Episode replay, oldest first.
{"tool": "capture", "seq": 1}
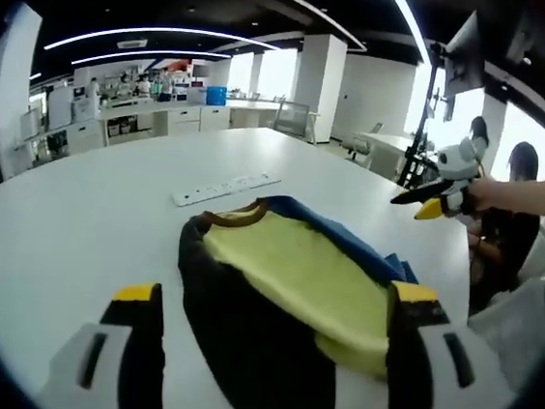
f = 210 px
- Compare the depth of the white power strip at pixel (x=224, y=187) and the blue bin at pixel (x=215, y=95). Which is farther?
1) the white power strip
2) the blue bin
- 2
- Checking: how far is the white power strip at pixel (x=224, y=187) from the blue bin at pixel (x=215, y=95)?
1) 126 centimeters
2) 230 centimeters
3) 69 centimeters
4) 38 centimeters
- 2
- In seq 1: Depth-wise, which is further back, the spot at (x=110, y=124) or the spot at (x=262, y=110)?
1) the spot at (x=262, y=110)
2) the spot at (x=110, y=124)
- 2
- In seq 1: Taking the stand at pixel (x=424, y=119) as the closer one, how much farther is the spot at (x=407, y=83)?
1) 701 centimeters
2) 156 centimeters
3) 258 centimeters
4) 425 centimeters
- 3
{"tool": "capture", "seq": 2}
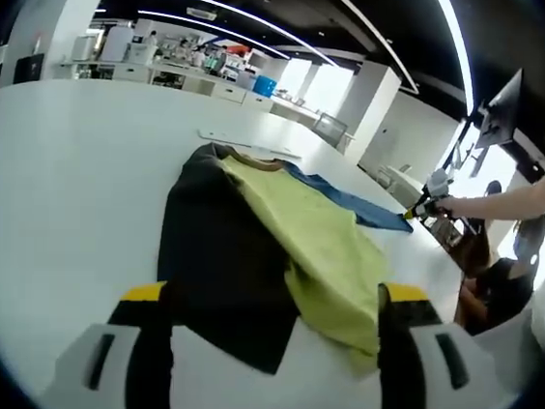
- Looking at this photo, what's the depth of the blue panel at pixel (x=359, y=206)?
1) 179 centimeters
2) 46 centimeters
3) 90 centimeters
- 2
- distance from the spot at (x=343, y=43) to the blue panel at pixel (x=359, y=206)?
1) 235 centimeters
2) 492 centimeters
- 2
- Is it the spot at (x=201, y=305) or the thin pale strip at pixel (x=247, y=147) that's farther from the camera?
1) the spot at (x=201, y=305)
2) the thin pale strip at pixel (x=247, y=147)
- 2
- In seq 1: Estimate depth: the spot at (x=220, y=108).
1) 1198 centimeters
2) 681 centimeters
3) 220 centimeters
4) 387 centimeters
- 3
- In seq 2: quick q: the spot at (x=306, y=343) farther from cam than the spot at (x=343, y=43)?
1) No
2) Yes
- 1
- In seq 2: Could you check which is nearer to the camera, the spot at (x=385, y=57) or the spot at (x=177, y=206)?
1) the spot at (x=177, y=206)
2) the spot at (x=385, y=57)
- 1
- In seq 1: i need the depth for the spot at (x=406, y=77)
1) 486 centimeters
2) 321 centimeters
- 2
